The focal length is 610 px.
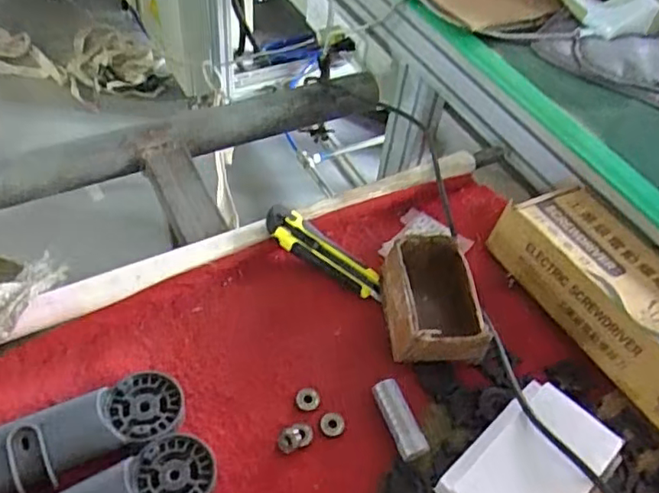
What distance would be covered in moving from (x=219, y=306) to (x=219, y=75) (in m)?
1.151

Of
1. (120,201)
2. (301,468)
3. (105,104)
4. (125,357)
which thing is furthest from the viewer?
(105,104)

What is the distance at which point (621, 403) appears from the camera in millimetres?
601

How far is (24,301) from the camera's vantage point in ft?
1.909

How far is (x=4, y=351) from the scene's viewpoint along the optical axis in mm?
580

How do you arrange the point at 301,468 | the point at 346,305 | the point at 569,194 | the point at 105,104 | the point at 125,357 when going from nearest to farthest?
the point at 301,468
the point at 125,357
the point at 346,305
the point at 569,194
the point at 105,104

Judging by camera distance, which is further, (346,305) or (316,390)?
(346,305)

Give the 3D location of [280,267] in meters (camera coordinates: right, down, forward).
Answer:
(-0.053, 0.023, 0.662)

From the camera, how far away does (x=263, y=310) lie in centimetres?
62.9

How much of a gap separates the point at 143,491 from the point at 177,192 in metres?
0.404

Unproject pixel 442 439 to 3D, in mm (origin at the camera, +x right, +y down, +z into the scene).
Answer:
(103, 176, 559)

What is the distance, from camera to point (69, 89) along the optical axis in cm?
195.2

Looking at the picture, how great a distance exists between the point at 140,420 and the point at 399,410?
0.228m

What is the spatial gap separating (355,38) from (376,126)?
0.625 m

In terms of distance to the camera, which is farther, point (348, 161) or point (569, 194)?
point (348, 161)

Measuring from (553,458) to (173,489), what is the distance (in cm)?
30.4

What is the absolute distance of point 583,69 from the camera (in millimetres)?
865

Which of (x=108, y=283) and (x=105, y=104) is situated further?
(x=105, y=104)

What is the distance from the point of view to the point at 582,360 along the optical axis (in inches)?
24.87

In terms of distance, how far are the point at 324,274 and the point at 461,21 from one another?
450mm

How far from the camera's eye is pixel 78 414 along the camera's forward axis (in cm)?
50.4

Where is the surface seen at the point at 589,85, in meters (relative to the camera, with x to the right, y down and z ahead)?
(0.356, -0.220, 0.850)

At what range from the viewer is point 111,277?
62.0 cm
